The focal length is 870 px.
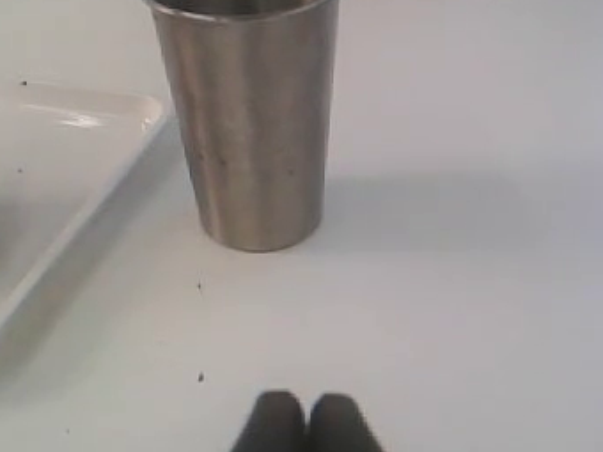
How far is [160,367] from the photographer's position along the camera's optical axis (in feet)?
1.153

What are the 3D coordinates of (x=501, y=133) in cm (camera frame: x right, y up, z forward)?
(11.5, 5.3, 50.6)

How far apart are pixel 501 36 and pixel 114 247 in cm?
33.8

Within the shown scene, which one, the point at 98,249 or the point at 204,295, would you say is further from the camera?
the point at 98,249

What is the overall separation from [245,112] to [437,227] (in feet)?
0.406

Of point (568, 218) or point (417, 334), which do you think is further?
point (568, 218)

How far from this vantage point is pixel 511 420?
0.323m

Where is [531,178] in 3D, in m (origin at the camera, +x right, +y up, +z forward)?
(0.121, 0.025, 0.465)

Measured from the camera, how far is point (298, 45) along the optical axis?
0.343 meters

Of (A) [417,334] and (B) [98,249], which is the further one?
(B) [98,249]

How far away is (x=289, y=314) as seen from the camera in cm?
37.7

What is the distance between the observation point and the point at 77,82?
0.579 m

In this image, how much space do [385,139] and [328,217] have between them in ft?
0.285

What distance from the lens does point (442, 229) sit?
0.427 meters

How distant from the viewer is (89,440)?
321 millimetres

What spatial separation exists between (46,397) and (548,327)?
20.6 centimetres

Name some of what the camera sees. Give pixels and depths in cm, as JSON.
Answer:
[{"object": "tray", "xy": [50, 240], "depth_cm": 42.7}]

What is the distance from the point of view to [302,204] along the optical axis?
0.404 meters
